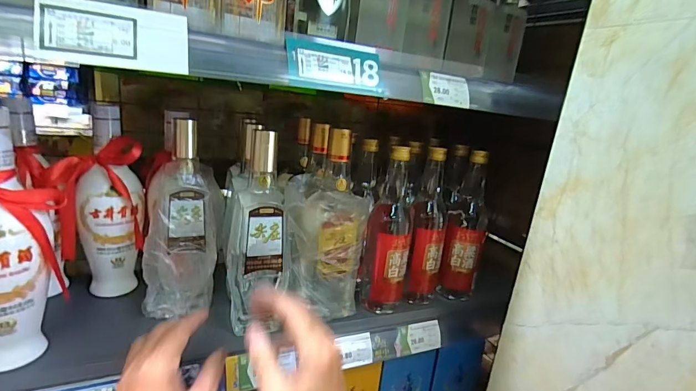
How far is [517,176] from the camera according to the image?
0.772m

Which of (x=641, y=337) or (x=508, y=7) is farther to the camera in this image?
(x=508, y=7)

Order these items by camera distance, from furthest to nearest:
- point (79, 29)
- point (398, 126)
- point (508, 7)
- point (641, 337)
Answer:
point (398, 126) > point (508, 7) > point (641, 337) > point (79, 29)

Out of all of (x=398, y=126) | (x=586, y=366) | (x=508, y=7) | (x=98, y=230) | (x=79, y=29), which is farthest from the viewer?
(x=398, y=126)

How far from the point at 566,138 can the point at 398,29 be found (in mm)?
242

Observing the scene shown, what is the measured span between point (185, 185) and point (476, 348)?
546mm

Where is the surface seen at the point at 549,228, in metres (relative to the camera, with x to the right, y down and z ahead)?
(0.250, 0.041, 0.463)

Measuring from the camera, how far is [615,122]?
1.278 ft

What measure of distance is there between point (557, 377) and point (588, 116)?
316 millimetres

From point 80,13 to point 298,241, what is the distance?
0.321 m

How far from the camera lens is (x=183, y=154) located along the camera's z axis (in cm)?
47.1

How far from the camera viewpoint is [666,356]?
359 mm

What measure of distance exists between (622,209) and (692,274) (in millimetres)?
82

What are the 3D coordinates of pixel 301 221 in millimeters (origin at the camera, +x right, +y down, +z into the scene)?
(-61, 34, 487)

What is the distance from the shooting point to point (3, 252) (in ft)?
1.131

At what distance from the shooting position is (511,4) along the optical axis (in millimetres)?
539

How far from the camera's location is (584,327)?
1.403 feet

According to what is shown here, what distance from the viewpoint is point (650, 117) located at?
36.0cm

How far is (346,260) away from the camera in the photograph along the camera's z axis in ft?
1.687

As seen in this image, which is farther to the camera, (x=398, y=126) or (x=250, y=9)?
(x=398, y=126)

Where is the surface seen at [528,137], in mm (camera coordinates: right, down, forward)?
(355, -114, 734)

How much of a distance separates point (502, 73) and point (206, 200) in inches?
18.47

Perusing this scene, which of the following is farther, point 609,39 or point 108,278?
point 108,278
